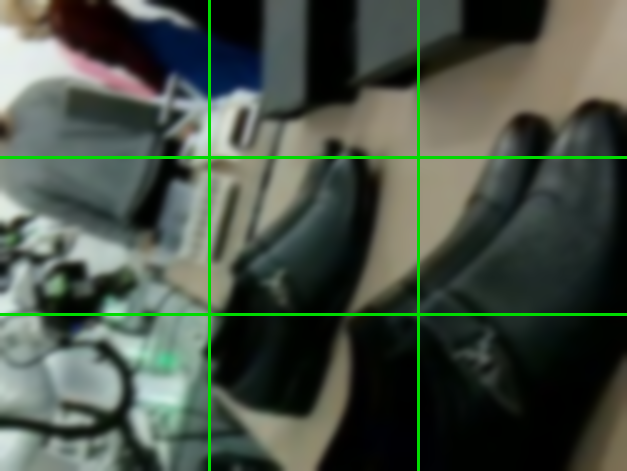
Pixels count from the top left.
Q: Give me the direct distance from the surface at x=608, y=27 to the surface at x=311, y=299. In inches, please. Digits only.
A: 15.4
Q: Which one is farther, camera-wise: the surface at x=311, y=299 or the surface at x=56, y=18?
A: surface at x=56, y=18
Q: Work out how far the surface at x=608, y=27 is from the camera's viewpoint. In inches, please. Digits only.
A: 20.8
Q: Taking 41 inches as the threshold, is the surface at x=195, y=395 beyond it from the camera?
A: yes
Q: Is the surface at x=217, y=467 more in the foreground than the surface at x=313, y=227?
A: no
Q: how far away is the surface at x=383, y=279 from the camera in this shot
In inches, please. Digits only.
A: 30.0
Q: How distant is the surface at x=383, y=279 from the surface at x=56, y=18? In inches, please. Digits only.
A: 128.2
